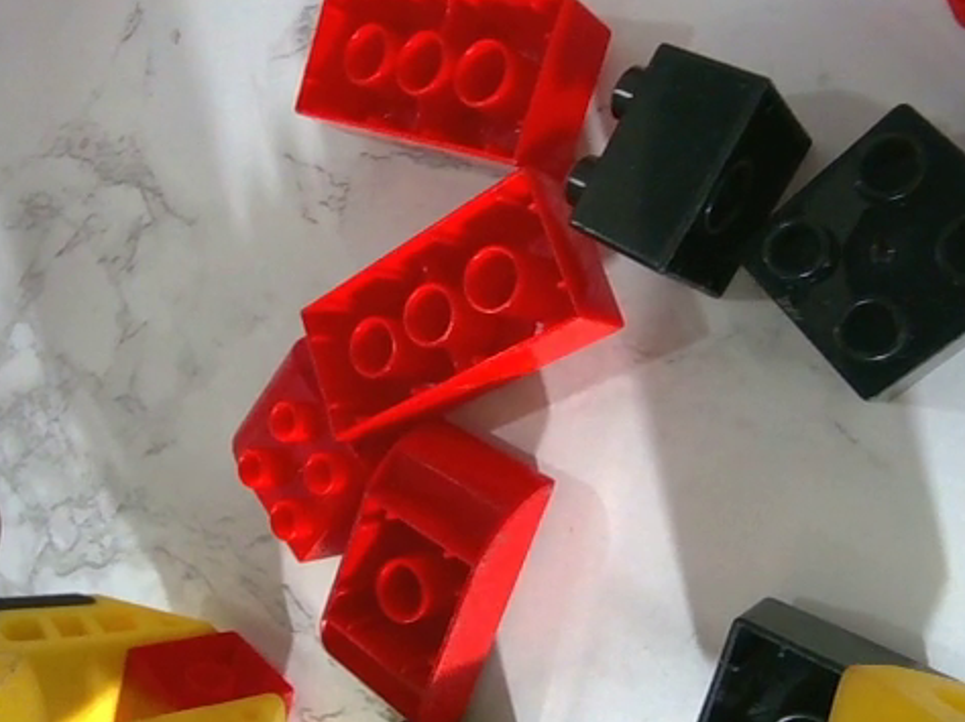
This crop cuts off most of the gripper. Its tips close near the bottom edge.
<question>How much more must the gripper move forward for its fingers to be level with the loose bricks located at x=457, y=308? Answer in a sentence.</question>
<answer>Along the gripper's pointing direction, the loose bricks located at x=457, y=308 lies ahead of the fingertips by 8cm.</answer>
